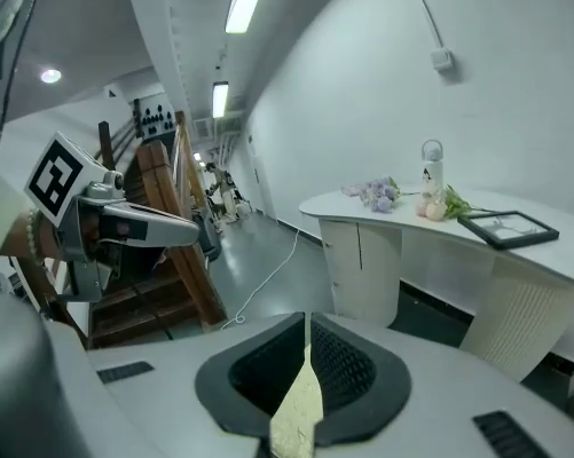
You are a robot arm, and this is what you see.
Q1. Tell me how far into the scene the spot at pixel [197, 157] sits, measured from the camera. Measure in centimeters. No need to be exact.
A1. 444 cm.

Q2. I want to know how far the spot at pixel [382, 115] is from the camera. Measure in centimeters. No need to be exact.
A2. 79 cm.

Q3. How far does the camera sit from the spot at pixel [305, 274]? Measure in centimeters. No need to be exact.
A3. 163 cm.

Q4. Given the spot at pixel [180, 299] and the spot at pixel [261, 196], return the one farther from the camera.
A4. The spot at pixel [261, 196].

Q5. Looking at this photo, what's the depth of the spot at pixel [401, 123]? Measure in centimeters. No need to be exact.
A5. 70 cm.

